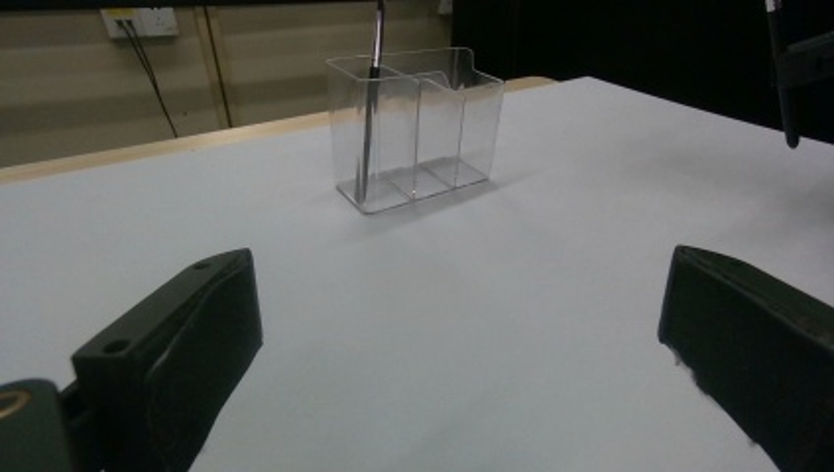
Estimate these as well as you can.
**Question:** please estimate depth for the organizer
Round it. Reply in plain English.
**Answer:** Roughly 30cm from the viewpoint.

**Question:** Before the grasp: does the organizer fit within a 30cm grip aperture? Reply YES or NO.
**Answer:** YES

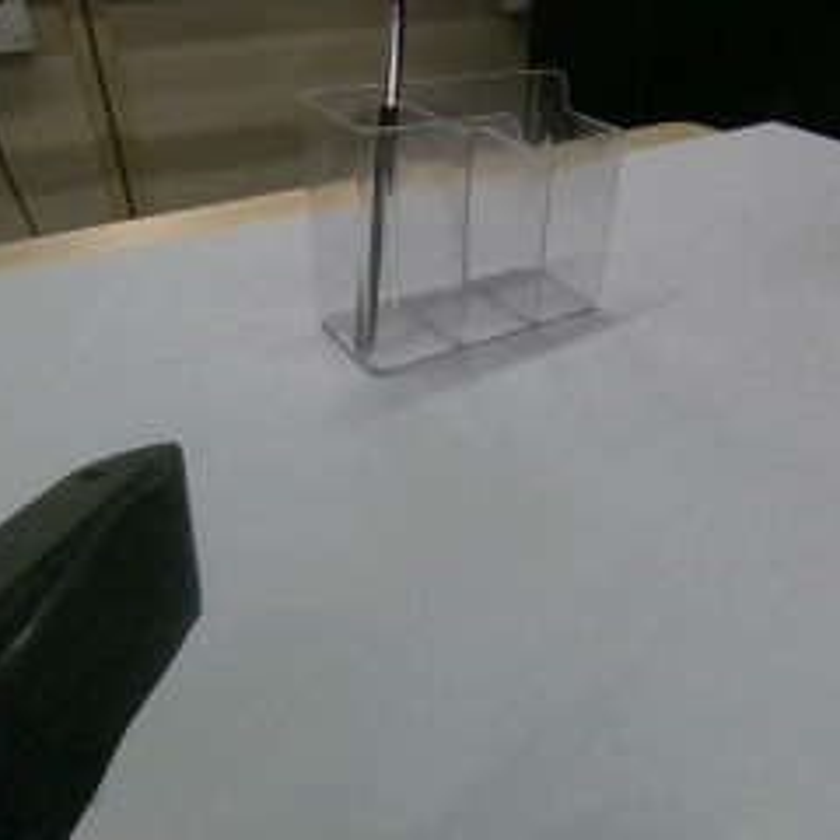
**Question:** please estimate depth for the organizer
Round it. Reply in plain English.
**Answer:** Roughly 30cm from the viewpoint.

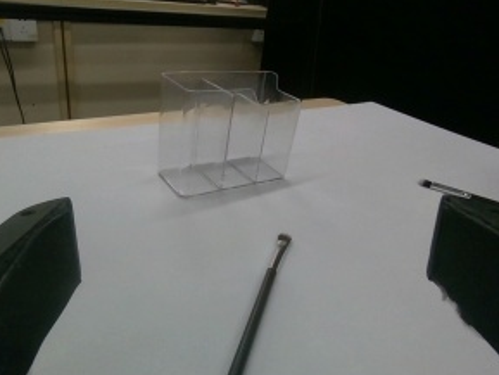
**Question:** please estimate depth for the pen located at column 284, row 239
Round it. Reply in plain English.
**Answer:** Roughly 31cm from the viewpoint.

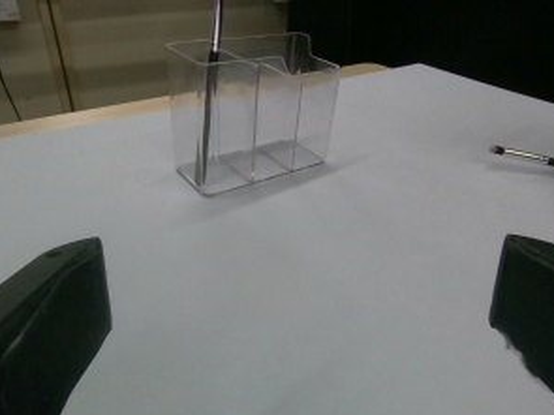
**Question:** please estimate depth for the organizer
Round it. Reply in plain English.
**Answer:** Roughly 29cm from the viewpoint.

